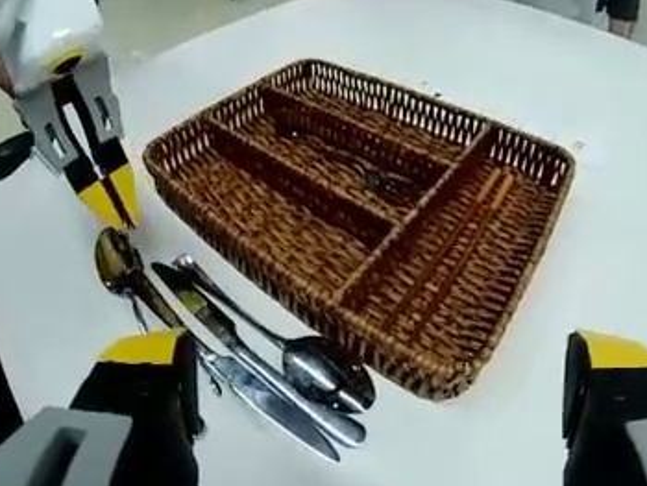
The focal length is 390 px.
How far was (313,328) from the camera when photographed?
0.286 meters

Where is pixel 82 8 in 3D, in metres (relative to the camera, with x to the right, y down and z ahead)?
(-0.158, -0.132, 0.177)

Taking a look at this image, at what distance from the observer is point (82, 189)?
251 mm

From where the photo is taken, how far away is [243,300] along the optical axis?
31.0 centimetres

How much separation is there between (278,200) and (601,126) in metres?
0.463

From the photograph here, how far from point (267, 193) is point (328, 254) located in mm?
97

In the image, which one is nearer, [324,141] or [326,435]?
[326,435]

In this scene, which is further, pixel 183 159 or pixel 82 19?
pixel 183 159

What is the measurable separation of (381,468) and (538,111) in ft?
1.611

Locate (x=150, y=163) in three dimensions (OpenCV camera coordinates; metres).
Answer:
(-0.165, -0.067, 0.339)

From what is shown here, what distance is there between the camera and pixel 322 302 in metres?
0.247

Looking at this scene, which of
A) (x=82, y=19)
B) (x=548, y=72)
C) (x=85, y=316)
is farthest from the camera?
(x=548, y=72)

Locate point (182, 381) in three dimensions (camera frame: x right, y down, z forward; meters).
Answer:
(-0.037, 0.037, 0.094)

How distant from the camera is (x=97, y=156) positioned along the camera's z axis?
10.19 inches

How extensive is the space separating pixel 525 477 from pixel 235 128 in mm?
444

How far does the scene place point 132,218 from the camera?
0.284 m

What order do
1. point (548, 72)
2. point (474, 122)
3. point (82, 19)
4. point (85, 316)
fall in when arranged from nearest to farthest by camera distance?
point (82, 19), point (85, 316), point (474, 122), point (548, 72)

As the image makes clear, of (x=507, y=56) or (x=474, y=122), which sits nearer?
(x=474, y=122)

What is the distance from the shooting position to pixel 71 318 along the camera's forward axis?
29.8cm

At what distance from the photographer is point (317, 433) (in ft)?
0.782

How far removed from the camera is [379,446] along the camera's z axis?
0.230 metres

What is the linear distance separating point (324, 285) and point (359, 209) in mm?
66

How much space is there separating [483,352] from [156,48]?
120.13 inches
